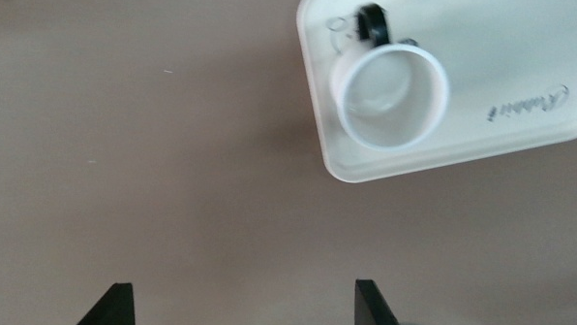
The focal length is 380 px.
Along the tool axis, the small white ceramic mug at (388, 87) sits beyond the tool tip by 25.2 centimetres.
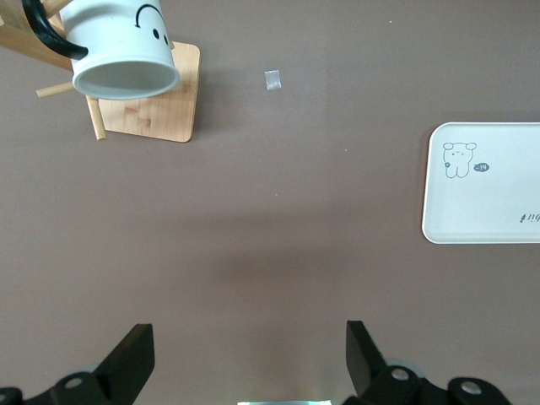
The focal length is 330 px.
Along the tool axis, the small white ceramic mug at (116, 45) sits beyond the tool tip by 12.0 centimetres.
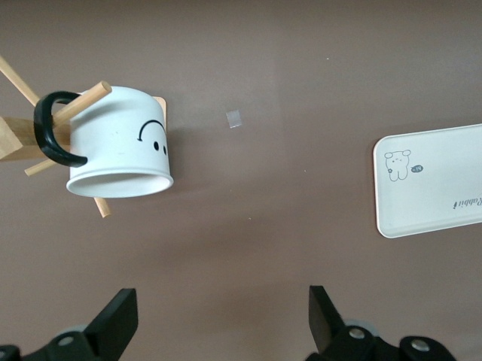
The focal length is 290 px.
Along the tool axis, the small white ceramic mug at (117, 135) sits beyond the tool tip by 9.4 centimetres.
